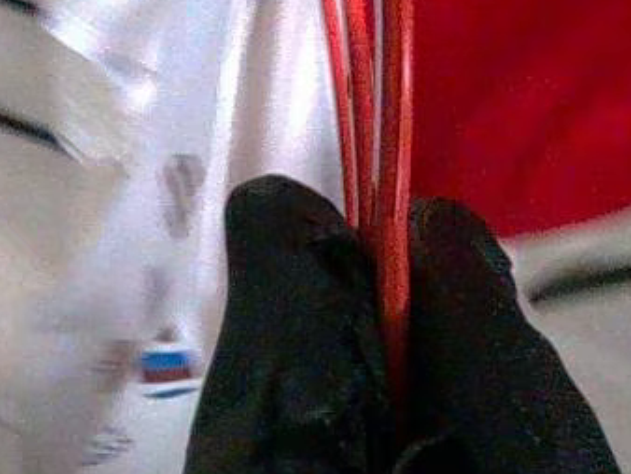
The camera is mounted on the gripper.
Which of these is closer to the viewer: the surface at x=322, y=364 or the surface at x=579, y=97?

the surface at x=322, y=364

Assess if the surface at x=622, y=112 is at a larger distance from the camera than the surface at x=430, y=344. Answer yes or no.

yes

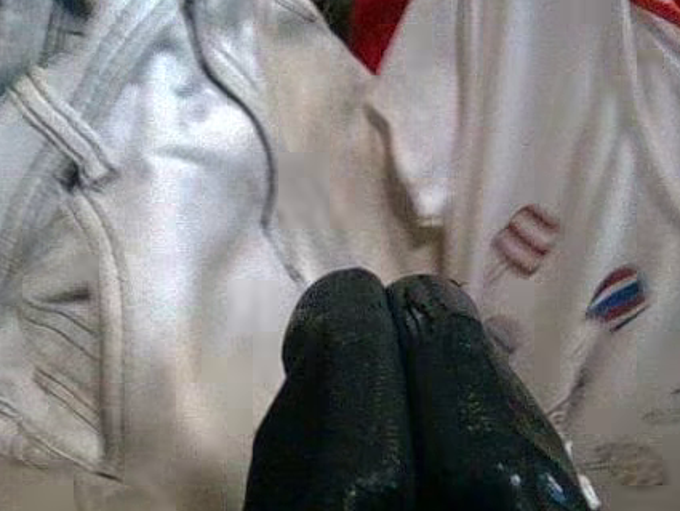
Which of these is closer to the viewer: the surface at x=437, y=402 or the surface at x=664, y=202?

the surface at x=437, y=402

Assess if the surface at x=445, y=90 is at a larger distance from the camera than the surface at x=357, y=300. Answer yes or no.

yes

